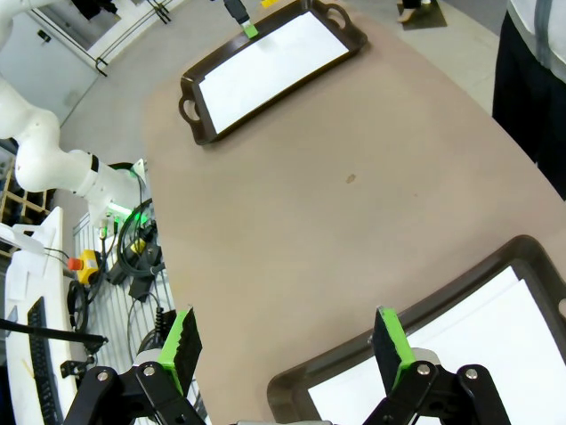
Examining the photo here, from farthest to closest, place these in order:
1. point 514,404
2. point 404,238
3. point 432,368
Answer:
point 404,238, point 514,404, point 432,368

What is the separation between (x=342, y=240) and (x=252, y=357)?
0.684 feet

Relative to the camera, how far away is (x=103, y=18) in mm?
3192

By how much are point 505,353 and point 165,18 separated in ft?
14.233

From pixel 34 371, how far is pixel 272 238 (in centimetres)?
97.2

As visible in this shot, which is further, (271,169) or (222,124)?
(222,124)

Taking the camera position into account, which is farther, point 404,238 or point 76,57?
point 76,57

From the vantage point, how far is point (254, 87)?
24.65 inches

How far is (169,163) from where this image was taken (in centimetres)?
65.8

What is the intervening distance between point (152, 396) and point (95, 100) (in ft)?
13.944

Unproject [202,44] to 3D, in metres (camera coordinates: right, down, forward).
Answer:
(-0.746, -1.555, 2.639)

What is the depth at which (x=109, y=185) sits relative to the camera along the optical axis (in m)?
0.781

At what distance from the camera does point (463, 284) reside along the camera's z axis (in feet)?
1.079

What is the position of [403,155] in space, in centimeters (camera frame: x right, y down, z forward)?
(17.4, -8.3, 43.9)

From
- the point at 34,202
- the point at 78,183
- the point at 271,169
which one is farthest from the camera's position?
the point at 34,202

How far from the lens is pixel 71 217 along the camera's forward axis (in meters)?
2.408

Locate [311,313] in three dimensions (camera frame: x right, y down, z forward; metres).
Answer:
(0.038, 0.134, 0.412)

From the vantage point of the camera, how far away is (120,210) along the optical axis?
0.814m

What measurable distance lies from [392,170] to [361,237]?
107mm

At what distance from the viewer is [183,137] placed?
672 mm

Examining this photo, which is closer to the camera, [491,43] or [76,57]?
[491,43]

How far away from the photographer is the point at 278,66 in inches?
24.49

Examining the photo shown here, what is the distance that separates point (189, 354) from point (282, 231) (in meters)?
0.365
